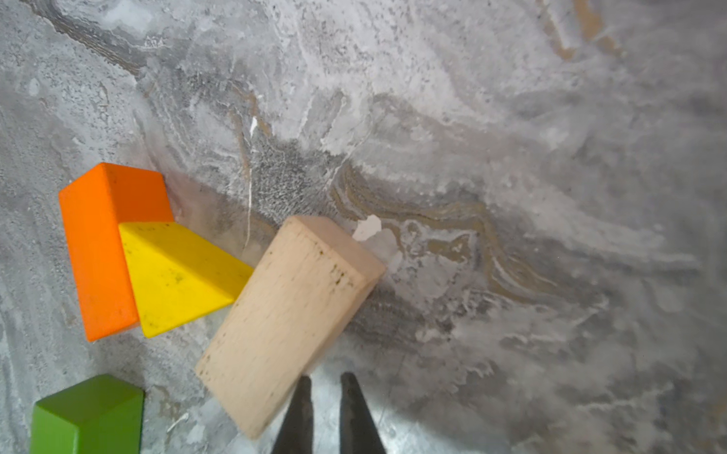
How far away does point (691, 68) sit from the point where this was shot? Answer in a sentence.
Point (691, 68) sits 9.4 centimeters from the camera.
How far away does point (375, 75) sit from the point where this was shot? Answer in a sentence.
Point (375, 75) sits 11.6 centimeters from the camera.
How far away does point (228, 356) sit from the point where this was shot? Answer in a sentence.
Point (228, 356) sits 9.7 centimeters from the camera.
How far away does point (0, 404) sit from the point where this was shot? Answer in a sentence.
Point (0, 404) sits 17.6 centimeters from the camera.
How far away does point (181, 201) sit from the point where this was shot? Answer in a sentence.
Point (181, 201) sits 14.0 centimeters from the camera.
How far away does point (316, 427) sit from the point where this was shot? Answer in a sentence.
Point (316, 427) sits 12.2 centimeters from the camera.
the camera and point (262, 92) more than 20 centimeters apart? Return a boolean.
False
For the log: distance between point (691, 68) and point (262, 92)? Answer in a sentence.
A straight line from point (691, 68) to point (262, 92) would be 13.3 centimeters long.
